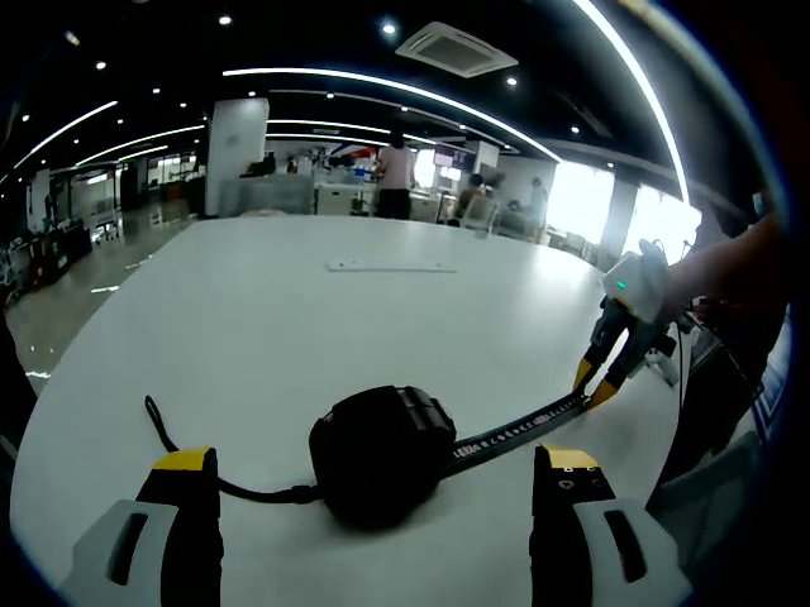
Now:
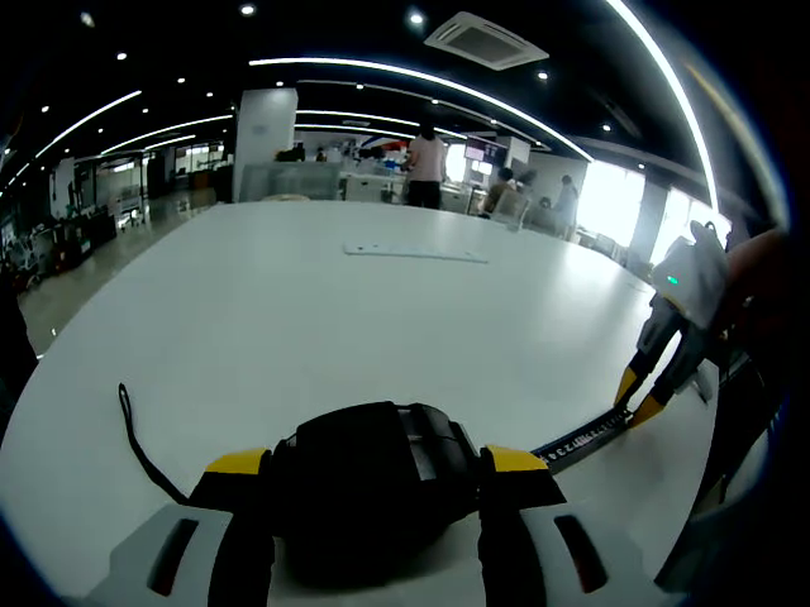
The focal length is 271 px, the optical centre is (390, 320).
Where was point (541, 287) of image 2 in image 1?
[507, 292]
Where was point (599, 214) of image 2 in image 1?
[568, 213]
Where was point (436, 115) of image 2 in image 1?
[405, 122]
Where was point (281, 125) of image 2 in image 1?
[253, 136]
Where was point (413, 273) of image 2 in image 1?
[390, 286]
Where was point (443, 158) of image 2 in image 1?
[412, 165]
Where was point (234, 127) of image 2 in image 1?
[207, 137]
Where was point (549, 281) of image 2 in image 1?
[515, 285]
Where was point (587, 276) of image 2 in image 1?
[556, 277]
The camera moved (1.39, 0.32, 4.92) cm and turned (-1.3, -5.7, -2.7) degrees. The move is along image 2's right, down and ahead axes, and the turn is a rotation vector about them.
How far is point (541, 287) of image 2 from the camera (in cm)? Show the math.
Same point in image 1: (507, 292)
Lens distortion: too large to triangulate
Estimated depth ≈ 47.2 cm
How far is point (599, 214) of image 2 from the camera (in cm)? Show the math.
Same point in image 1: (568, 213)
Lens distortion: too large to triangulate
Estimated depth ≈ 387.1 cm
